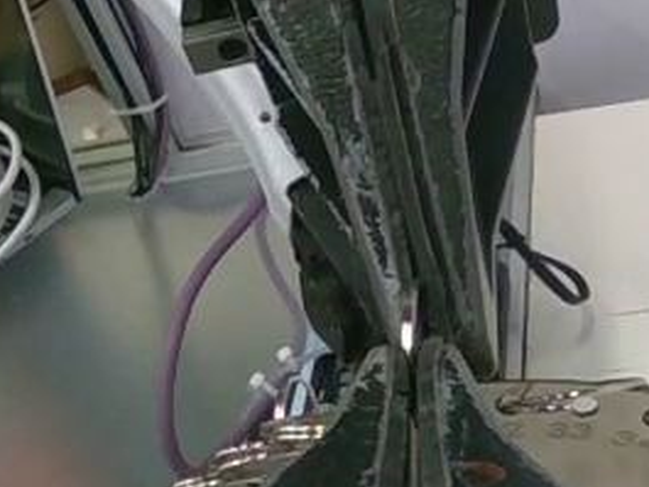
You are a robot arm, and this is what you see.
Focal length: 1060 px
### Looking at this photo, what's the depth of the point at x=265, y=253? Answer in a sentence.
Along the camera's viewing axis, the point at x=265, y=253 is 0.694 m out.

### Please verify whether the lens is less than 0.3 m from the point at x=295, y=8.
Yes.

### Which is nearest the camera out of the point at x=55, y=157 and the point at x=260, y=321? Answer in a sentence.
Comparing the point at x=55, y=157 and the point at x=260, y=321, the smaller distance from the camera belongs to the point at x=260, y=321.

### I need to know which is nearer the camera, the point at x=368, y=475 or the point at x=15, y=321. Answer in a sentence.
Of the two, the point at x=368, y=475 and the point at x=15, y=321, the one nearest the camera is the point at x=368, y=475.

